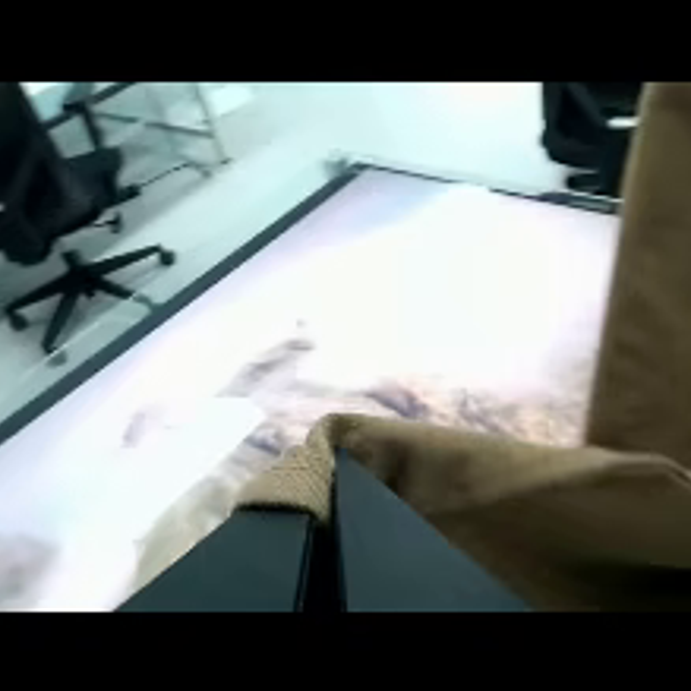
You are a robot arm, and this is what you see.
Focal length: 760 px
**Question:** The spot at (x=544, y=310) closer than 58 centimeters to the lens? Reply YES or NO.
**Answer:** NO

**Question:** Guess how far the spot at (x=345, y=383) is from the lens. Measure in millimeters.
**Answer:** 1024 millimeters

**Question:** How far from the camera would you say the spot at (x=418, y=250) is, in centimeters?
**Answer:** 122.9 centimeters

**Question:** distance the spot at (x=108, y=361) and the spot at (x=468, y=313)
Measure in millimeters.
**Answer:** 552 millimeters

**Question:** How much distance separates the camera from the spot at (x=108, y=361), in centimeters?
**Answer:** 116.5 centimeters

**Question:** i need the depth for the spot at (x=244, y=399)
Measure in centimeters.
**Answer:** 103.2 centimeters

